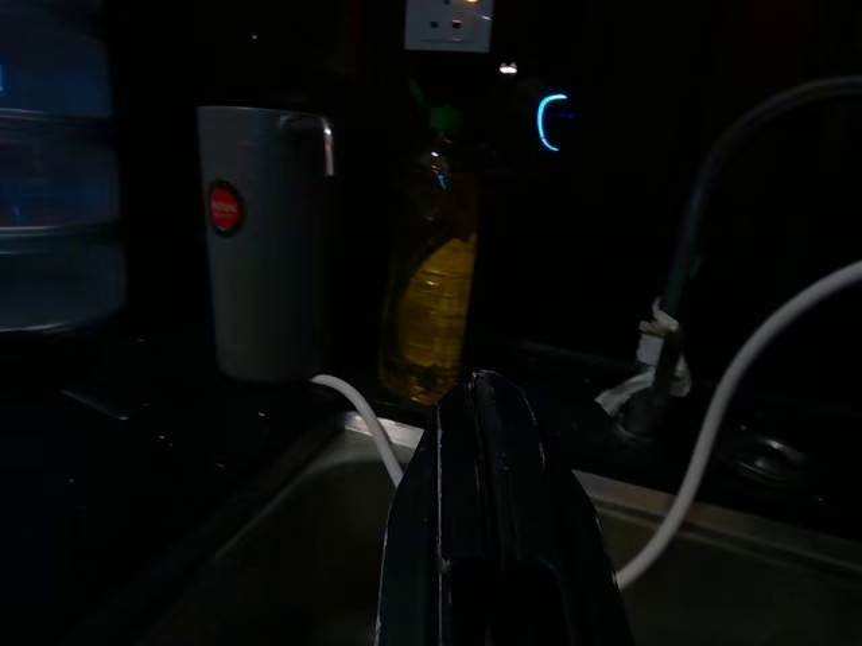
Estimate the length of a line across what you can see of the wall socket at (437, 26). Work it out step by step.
True size ≈ 7.5 cm
Endpoints: (406, 26), (490, 26)
Apparent size = 490 − 406 = 84 px
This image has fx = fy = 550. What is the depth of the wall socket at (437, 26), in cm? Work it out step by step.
Distance from the camera = focal length × true size / apparent size = 550 × 7.5 / 84 = 49.1 cm
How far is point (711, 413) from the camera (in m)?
0.383
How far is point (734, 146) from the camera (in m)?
0.359
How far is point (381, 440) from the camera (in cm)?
44.5
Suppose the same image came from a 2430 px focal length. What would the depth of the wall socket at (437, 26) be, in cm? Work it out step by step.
Distance from the camera = focal length × true size / apparent size = 2430 × 7.5 / 84 = 217.0 cm
